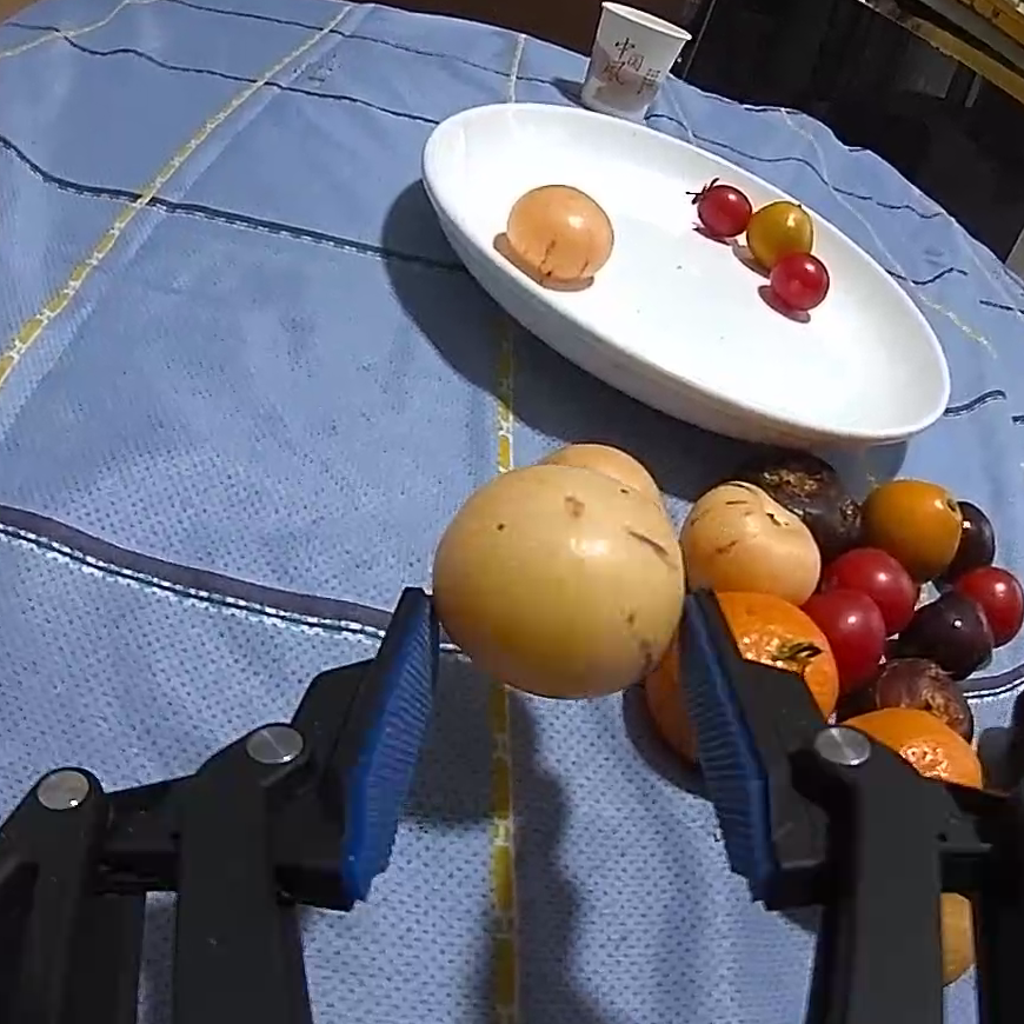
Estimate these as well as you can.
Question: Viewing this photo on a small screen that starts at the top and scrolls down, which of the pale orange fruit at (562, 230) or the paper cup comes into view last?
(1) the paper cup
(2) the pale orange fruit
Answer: 2

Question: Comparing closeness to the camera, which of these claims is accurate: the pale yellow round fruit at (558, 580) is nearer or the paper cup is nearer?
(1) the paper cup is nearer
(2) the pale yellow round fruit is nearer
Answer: 2

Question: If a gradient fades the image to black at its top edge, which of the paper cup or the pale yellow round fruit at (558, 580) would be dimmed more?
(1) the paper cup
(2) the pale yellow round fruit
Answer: 1

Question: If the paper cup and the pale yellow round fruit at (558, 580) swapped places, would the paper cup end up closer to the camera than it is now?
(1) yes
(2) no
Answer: 1

